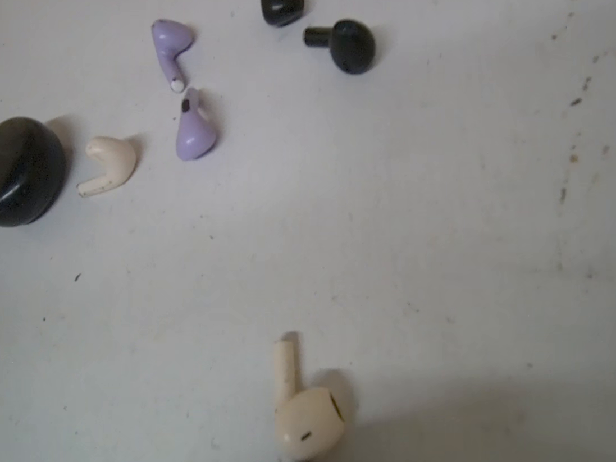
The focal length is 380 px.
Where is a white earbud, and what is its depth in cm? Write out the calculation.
Location: (310, 426)
Edge pixels: (274, 350), (321, 453)
Size in the image = √((321 - 274)² + (453 - 350)²) = 113 px
Real size ≈ 2.9 cm
Distance from the camera = focal length · real size / size in the image = 380 · 2.9 / 113 = 9.8 cm
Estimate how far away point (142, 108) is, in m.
0.170
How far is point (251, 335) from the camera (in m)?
0.117
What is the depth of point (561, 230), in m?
0.094
